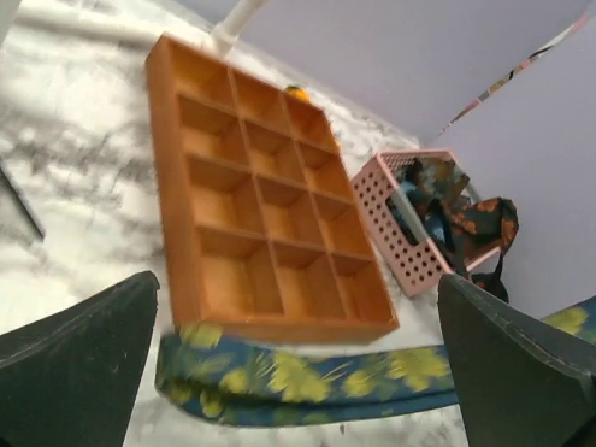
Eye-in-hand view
If you stretched a string from the spot at pixel x=529, y=201 straight to the spot at pixel x=74, y=382, how long would it be?
Roughly 91.3 cm
Can you tell me whether the spot at pixel x=573, y=13 or the spot at pixel x=71, y=150 is closer to the camera?
The spot at pixel x=71, y=150
farther from camera: the spot at pixel x=74, y=382 than the spot at pixel x=430, y=229?
No
Estimate the extra distance from the camera to the spot at pixel x=295, y=145 compared with the spot at pixel x=48, y=341.
Roughly 50.9 cm
Depth to the spot at pixel x=529, y=201, please.
Roughly 87.1 cm
Measure the straight-line distance from the spot at pixel x=71, y=150 to the spot at pixel x=573, y=13.
Roughly 89.3 cm
What is the Euclidean distance between the spot at pixel x=295, y=145 and the spot at pixel x=48, y=341?
Roughly 52.6 cm
